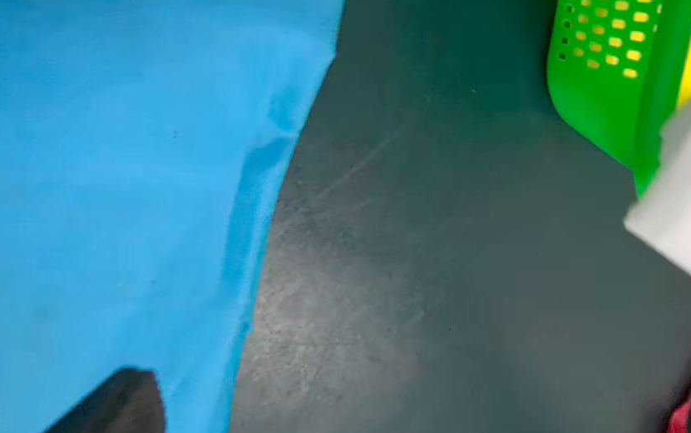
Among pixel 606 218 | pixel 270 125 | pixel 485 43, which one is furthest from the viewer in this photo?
pixel 606 218

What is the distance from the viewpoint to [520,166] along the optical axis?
0.282 m

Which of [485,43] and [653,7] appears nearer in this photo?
[653,7]

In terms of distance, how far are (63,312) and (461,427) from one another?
21.4cm

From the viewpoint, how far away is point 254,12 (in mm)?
183

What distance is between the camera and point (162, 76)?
18.0cm

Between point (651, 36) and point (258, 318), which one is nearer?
point (651, 36)

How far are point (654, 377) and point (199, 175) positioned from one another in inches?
13.86

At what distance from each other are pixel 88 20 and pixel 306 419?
187 mm

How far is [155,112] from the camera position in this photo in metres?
0.183

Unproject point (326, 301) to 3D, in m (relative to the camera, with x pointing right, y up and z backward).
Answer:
(-0.006, -0.032, -0.263)

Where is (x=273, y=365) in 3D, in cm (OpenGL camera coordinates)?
(-2.8, -5.6, -26.4)

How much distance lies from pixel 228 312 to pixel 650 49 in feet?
0.599

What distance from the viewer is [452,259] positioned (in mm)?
284

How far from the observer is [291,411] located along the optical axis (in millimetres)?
276

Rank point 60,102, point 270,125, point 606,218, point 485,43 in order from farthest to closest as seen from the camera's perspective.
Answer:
point 606,218
point 485,43
point 270,125
point 60,102

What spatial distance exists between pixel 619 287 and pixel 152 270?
27.6 cm

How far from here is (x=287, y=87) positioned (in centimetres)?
19.5

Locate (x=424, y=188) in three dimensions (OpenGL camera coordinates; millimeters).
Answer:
(38, 13, -262)

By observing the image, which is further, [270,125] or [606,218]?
[606,218]

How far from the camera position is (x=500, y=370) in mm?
325

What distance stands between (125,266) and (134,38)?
0.069 m

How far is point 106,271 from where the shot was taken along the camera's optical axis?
0.198m
